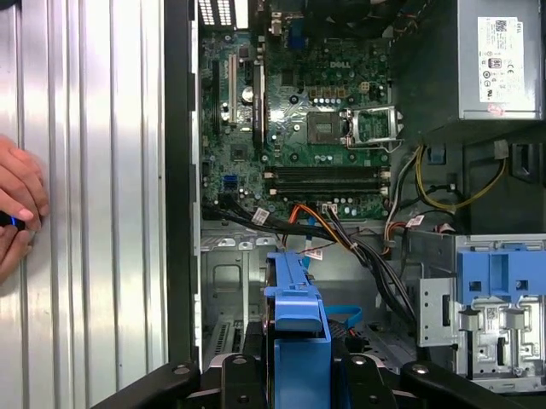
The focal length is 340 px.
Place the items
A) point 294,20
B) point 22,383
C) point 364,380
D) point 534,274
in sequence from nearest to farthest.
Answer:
1. point 364,380
2. point 534,274
3. point 294,20
4. point 22,383

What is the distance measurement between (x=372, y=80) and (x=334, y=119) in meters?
0.073

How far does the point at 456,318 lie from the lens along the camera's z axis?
299 millimetres

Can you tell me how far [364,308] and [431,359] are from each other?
0.434 feet

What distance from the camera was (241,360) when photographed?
0.366ft

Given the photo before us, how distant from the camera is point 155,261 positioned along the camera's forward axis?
17.58 inches

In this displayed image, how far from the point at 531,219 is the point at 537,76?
13.5cm

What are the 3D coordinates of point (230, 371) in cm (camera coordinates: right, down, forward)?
(-1.2, 5.0, 10.4)

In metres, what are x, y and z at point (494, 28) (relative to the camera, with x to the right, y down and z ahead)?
(0.204, -0.164, 0.305)

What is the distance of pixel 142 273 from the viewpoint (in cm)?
44.6

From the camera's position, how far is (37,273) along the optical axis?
43.9cm

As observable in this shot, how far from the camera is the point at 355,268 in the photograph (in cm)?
46.1

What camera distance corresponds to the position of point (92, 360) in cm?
44.2

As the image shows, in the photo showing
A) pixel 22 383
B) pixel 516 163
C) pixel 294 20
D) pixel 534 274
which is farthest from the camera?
pixel 22 383

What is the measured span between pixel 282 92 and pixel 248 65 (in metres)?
0.055

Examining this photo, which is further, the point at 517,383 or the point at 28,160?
the point at 28,160

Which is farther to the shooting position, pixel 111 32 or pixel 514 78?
pixel 111 32

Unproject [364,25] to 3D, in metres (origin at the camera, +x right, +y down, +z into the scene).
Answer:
(0.102, -0.199, 0.366)

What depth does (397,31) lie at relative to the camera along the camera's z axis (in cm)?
41.3

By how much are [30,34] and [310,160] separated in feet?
1.322

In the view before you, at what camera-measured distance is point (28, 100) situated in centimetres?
43.9

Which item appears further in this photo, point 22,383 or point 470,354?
point 22,383

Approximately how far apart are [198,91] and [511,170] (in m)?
0.294
